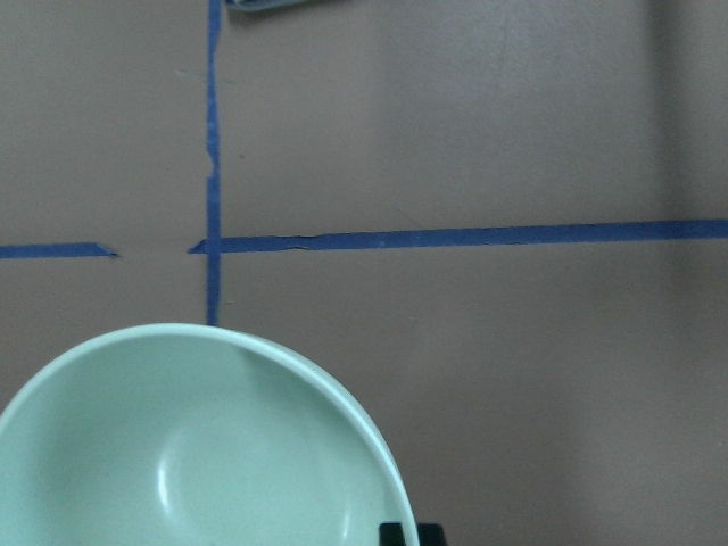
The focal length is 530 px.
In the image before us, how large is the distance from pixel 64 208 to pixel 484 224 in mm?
295

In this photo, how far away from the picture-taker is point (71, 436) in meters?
0.182

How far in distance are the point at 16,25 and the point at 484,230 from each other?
1.252ft

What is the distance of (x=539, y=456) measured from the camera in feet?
0.961

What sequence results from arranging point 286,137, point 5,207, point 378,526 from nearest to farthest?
1. point 378,526
2. point 286,137
3. point 5,207

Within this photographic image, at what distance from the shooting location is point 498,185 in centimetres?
30.4

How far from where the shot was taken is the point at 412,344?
0.313 m

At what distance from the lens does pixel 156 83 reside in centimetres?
36.3

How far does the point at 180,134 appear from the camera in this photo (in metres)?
0.357

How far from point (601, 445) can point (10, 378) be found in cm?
40.1

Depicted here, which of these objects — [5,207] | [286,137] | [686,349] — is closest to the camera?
[686,349]

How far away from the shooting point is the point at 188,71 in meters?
0.357

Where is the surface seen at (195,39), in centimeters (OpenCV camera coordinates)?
(-11.6, -15.8, 35.7)

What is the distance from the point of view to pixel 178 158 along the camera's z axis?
0.357 metres

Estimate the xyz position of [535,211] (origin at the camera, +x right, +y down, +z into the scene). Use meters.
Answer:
(0.096, -0.034, 0.299)

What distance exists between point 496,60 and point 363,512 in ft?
0.832

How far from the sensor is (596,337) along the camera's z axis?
0.947 feet

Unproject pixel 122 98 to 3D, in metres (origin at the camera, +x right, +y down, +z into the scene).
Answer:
(-0.171, -0.122, 0.370)

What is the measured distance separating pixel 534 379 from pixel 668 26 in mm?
206

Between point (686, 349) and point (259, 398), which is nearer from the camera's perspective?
point (259, 398)

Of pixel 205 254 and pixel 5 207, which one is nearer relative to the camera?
pixel 205 254

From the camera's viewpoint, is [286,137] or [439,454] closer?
[439,454]

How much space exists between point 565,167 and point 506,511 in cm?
19.6
